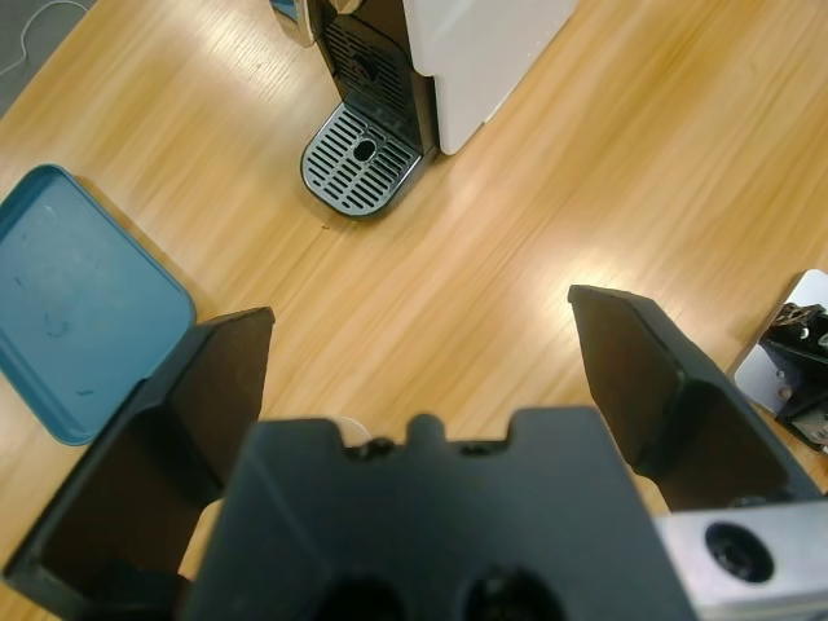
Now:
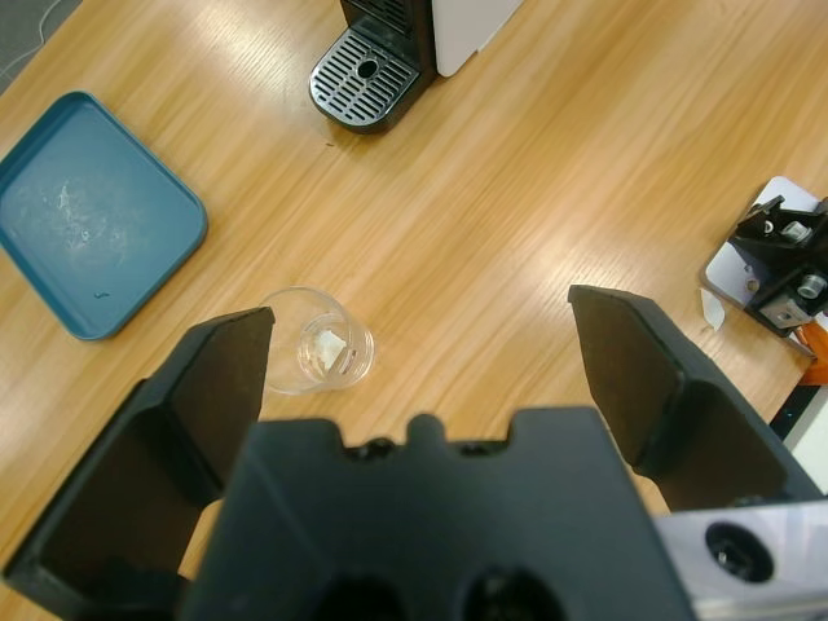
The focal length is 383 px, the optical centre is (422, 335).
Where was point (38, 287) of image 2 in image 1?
[17, 385]
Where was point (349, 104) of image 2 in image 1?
[346, 190]
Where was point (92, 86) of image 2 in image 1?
[64, 155]
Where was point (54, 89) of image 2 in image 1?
[24, 158]
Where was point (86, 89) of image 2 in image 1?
[57, 161]
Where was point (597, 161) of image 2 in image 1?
[615, 248]
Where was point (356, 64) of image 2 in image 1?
[352, 144]
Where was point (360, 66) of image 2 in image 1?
[356, 147]
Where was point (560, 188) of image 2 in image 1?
[576, 278]
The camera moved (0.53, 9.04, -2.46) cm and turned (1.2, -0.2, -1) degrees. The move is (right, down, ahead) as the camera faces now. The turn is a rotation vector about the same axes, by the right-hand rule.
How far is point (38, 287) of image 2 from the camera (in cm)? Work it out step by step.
In image 1: (17, 385)
Lens distortion: too large to triangulate
Depth by eye ≈ 35.7 cm
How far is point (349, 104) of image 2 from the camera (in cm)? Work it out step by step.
In image 1: (346, 190)
Lens distortion: small
With the camera's turn undone = (346, 190) rotated by (-1.2, 0.2, 1) degrees = (350, 198)
Shift in y = 198 - 104 = 94 px
Pixels from centre = 198 - 335 = -137 px
Depth = (focal length × move down - pixels from centre × move ahead) / shift = (383 × 9.04 - (-137) × (-2.46)) / 94 = (3462.32 - 337.02) / 94 = 3125.3 / 94 = 33.2 cm
